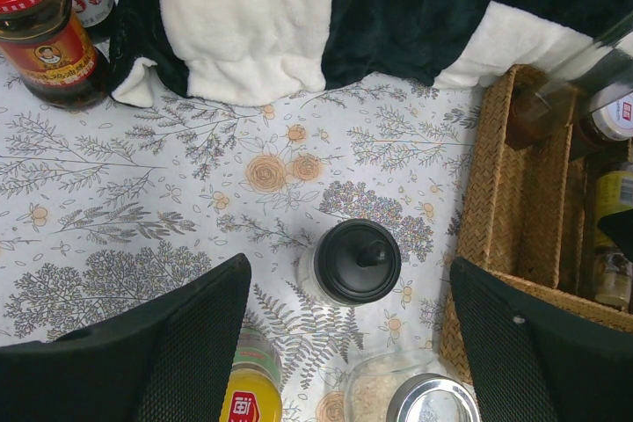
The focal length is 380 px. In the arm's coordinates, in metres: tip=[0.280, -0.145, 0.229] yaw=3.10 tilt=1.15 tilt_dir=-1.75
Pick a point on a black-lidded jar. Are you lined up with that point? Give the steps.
Black-lidded jar: at (348, 270)
Where the gripper would land if lowered vertically: (284, 293)
Offset right in the picture ≈ 0.031 m
Offset up in the picture ≈ 0.010 m
Picture right, in the arm's axes = (cos(yaw), sin(yaw)) = (cos(3.10), sin(3.10)) = (-0.999, 0.042)
Picture up, in the arm's axes = (-sin(yaw), cos(yaw)) = (-0.042, -0.999)
Move = offset right · picture right + offset up · picture up = 0.031 · (-0.999, 0.042) + 0.010 · (-0.042, -0.999) = (-0.031, -0.009) m
New position = tip + move = (0.280, -0.145) + (-0.031, -0.009) = (0.249, -0.154) m
Distance to move = √((-0.031)² + (-0.009)²) = 0.032 m
Lined up (within 0.02 m)? 0.032 ≥ 0.02, so no
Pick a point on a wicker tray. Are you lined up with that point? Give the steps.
Wicker tray: at (524, 237)
Where the gripper would land if lowered vertically: (284, 293)
Offset right in the picture ≈ 0.271 m
Offset up in the picture ≈ 0.068 m
Picture right, in the arm's axes = (cos(yaw), sin(yaw)) = (cos(3.10), sin(3.10)) = (-0.999, 0.042)
Picture up, in the arm's axes = (-sin(yaw), cos(yaw)) = (-0.042, -0.999)
Move = offset right · picture right + offset up · picture up = 0.271 · (-0.999, 0.042) + 0.068 · (-0.042, -0.999) = (-0.274, -0.057) m
New position = tip + move = (0.280, -0.145) + (-0.274, -0.057) = (0.006, -0.202) m
Distance to move = √((-0.274)² + (-0.057)²) = 0.280 m
Lined up (within 0.02 m)? 0.280 ≥ 0.02, so no
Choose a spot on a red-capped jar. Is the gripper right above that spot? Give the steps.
Red-capped jar: at (32, 28)
Where the gripper would land if lowered vertically: (284, 293)
Offset right in the picture ≈ -0.186 m
Offset up in the picture ≈ 0.160 m
Picture right, in the arm's axes = (cos(yaw), sin(yaw)) = (cos(3.10), sin(3.10)) = (-0.999, 0.042)
Picture up, in the arm's axes = (-sin(yaw), cos(yaw)) = (-0.042, -0.999)
Move = offset right · picture right + offset up · picture up = -0.186 · (-0.999, 0.042) + 0.160 · (-0.042, -0.999) = (0.179, -0.168) m
New position = tip + move = (0.280, -0.145) + (0.179, -0.168) = (0.459, -0.313) m
Distance to move = √(0.179² + (-0.168)²) = 0.245 m
Lined up (within 0.02 m)? 0.245 ≥ 0.02, so no
